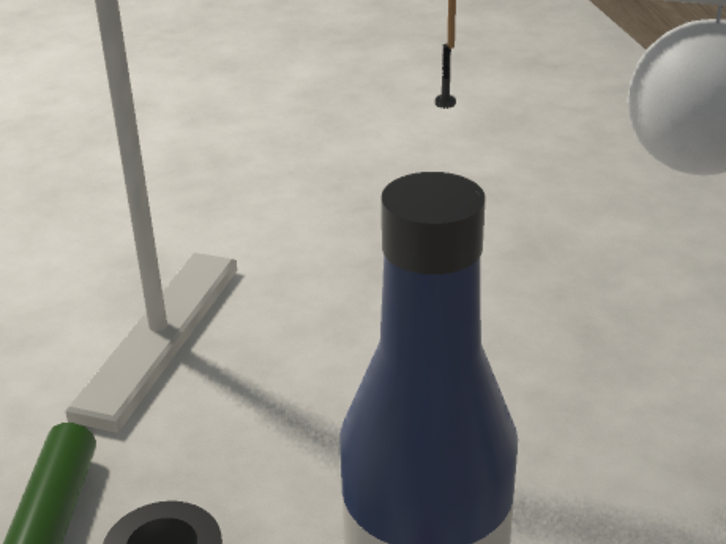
Prompt: Camera-to-point column 71, row 317 range?
Response: 66.1 cm

Prompt: Please verify whether the lens is less than 19 cm from the bottle @ column 428, row 448. (yes/no)
Response: no

Prompt: Would you say the ball @ column 707, row 96 lies more than 34 cm from where the camera is? (yes/no)
Response: yes

